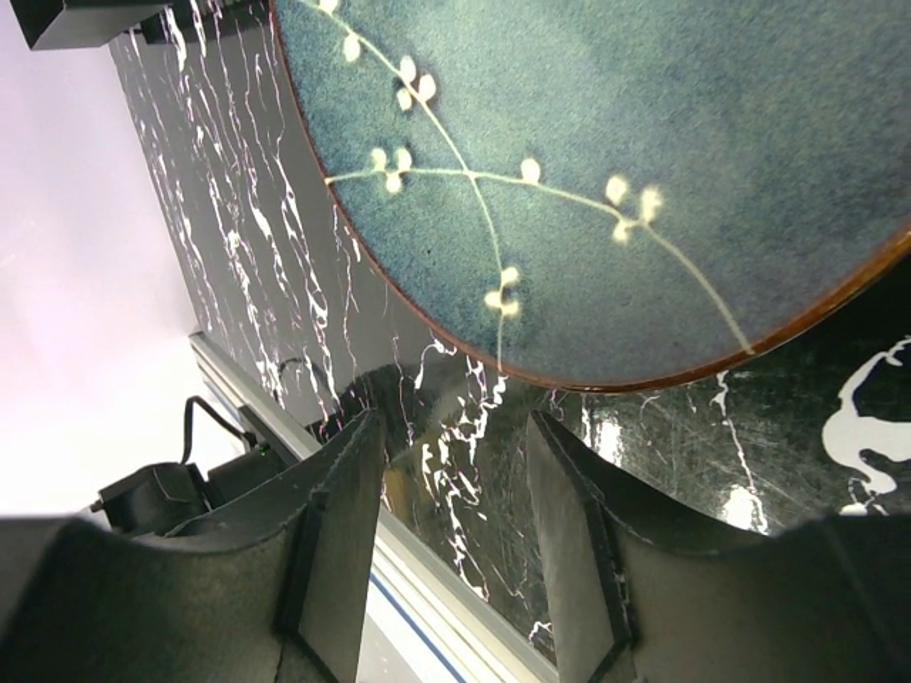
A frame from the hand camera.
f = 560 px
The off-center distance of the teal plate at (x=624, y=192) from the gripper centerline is 1.6 in to the right.
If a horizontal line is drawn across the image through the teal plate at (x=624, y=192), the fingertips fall below it.
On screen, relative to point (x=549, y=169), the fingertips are lower.
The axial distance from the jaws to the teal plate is 1.1 in.
